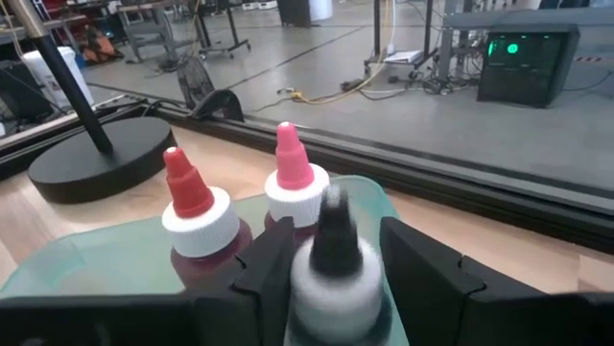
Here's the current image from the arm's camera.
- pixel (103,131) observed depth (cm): 35.3
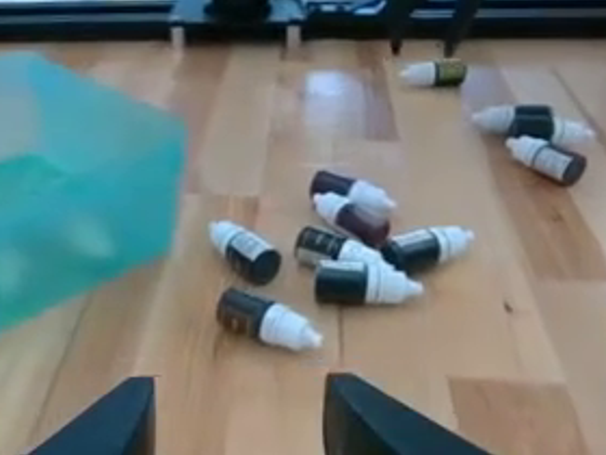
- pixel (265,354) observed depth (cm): 30.5
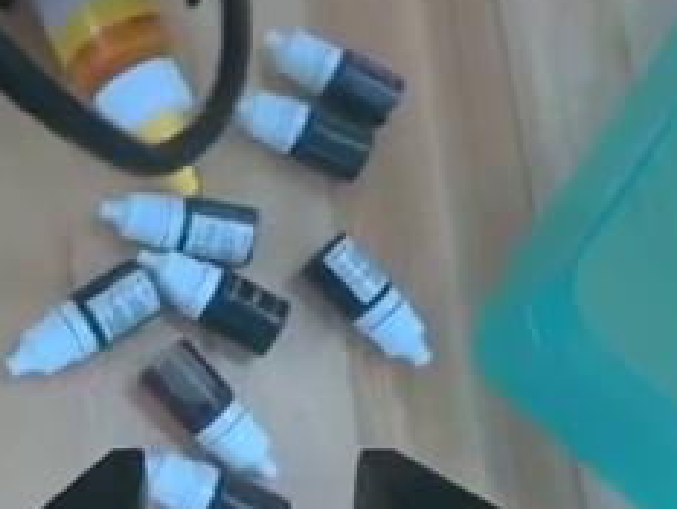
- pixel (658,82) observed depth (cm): 35.6
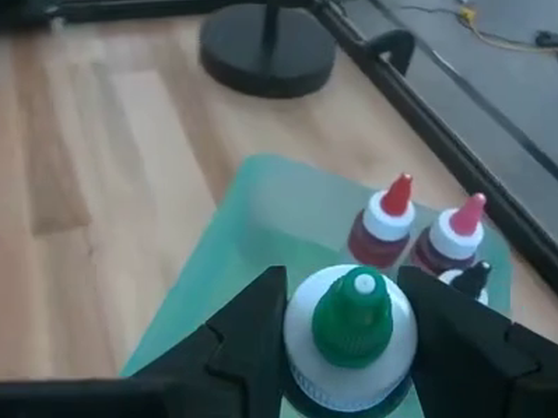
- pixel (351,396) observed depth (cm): 8.3
